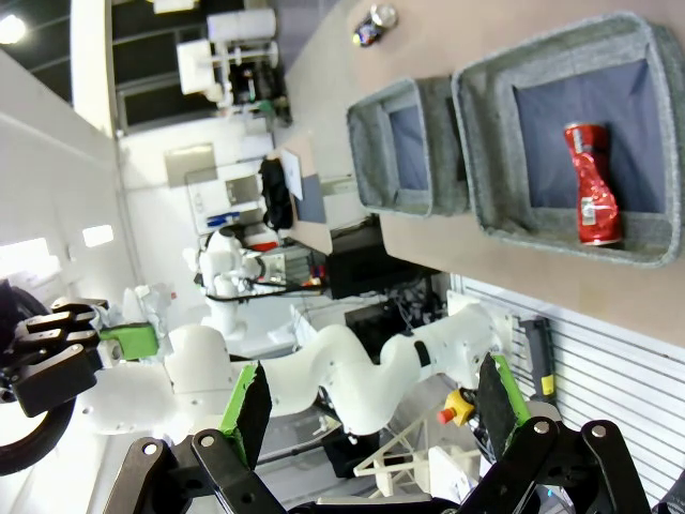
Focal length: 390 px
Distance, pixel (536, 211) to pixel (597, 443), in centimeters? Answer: 45cm.
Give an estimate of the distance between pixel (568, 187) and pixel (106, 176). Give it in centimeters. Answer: 535cm.
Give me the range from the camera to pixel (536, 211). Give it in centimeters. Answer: 47cm.
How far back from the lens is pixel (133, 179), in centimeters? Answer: 528cm.
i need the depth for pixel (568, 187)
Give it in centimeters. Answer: 41cm.
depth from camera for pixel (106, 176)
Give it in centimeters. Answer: 443cm.
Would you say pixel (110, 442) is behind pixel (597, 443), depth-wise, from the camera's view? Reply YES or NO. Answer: YES.
